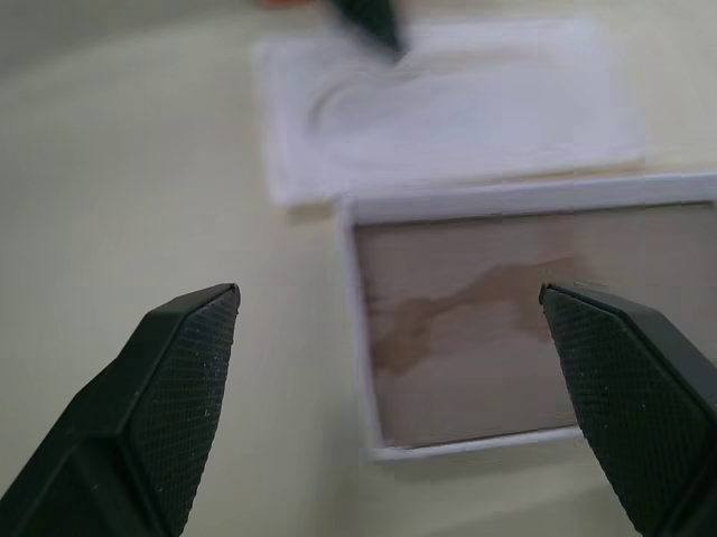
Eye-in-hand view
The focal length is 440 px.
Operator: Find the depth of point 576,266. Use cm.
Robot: Estimated at 17.7 cm.
